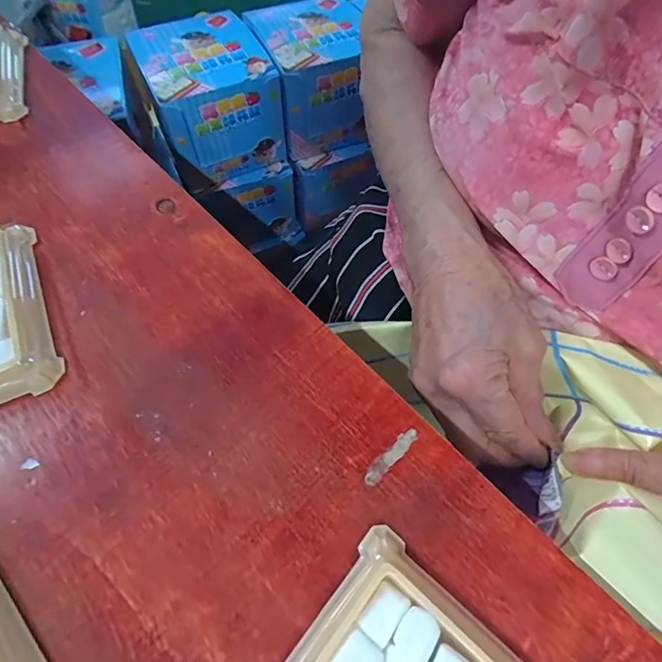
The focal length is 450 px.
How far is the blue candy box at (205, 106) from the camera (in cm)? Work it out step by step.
Edges: (186, 18), (251, 170)
True size ≈ 22.0 cm
Size in pixels = √((251 − 186)² + (170 − 18)²) = 165 px
Distance = focal length × true size / size in pixels = 450 × 22.0 / 165 = 60.0 cm
